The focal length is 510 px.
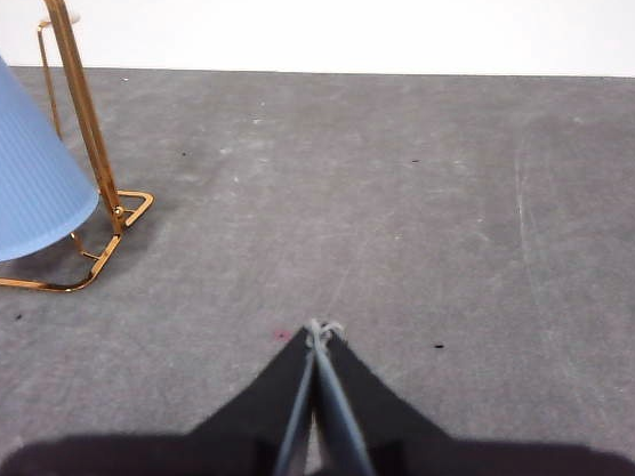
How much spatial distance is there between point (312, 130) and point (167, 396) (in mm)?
353

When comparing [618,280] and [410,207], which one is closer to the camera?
[618,280]

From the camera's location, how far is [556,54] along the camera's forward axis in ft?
2.224

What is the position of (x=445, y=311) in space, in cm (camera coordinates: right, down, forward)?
(7.8, 4.4, 31.2)

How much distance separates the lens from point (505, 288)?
33.0cm

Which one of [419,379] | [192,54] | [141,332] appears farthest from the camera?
[192,54]

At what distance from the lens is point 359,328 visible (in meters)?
0.300

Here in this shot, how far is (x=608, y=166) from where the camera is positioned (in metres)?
0.470

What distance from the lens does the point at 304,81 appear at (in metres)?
0.686

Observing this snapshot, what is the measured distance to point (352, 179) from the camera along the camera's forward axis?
1.489ft

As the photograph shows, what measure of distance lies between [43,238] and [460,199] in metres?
0.305

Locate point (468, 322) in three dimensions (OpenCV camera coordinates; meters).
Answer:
(0.089, 0.050, 0.304)

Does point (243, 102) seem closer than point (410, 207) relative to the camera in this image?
No

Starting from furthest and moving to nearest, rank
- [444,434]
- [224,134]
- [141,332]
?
[224,134], [141,332], [444,434]

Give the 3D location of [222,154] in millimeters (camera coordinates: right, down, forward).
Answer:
(-92, -81, 498)

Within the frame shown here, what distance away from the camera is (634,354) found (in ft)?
0.924

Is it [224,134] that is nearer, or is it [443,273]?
[443,273]

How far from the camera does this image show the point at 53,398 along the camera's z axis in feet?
0.849

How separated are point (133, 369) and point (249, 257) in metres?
0.113

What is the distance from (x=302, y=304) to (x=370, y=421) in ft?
0.772

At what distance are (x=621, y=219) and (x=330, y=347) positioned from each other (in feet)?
1.198

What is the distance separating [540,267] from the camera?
1.137 ft

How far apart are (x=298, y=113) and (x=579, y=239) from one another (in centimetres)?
33.4
